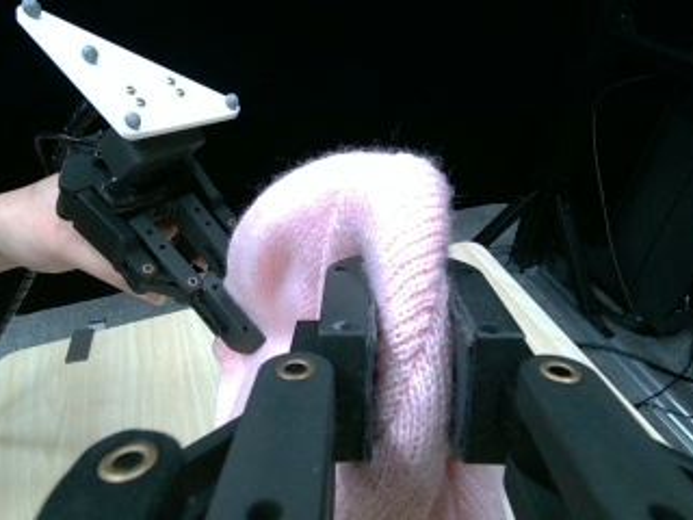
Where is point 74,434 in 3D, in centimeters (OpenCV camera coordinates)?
(-25.5, 16.4, 44.2)

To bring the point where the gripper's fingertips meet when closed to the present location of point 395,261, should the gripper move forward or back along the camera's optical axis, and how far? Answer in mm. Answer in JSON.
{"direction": "back", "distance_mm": 21}

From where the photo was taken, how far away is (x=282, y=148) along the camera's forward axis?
114.9cm

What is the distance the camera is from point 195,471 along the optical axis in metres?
0.063

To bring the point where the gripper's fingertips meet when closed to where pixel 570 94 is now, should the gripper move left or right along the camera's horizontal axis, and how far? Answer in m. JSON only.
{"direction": "right", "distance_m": 0.599}

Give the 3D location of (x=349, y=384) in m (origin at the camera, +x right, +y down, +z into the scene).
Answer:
(0.001, 0.021, 0.079)

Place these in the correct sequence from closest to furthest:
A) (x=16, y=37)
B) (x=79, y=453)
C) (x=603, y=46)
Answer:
(x=79, y=453)
(x=16, y=37)
(x=603, y=46)

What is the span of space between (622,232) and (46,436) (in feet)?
4.916

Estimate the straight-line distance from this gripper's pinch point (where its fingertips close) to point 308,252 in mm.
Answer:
24

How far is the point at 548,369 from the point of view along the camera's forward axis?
0.234 ft

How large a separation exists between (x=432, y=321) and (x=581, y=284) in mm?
1565

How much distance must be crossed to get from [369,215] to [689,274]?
4.780ft

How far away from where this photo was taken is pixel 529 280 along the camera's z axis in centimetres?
164.7

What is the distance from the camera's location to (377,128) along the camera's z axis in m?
1.214

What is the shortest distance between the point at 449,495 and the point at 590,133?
1.485 m

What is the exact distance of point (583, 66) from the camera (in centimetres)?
120.2

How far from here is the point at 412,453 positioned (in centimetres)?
8.3

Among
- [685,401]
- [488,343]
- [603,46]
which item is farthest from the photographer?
[685,401]

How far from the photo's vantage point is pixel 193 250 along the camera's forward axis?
278 mm

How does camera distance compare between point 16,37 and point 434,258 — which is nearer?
point 434,258

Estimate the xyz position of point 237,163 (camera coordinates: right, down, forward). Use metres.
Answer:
(-0.261, -0.231, 1.130)

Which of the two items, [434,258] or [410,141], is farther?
[410,141]

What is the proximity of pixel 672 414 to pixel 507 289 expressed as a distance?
1012mm

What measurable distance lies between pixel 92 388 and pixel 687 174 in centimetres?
136.6

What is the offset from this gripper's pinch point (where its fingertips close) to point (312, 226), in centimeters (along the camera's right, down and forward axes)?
(-1.8, -1.5, 0.5)

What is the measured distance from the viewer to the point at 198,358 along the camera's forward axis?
509mm
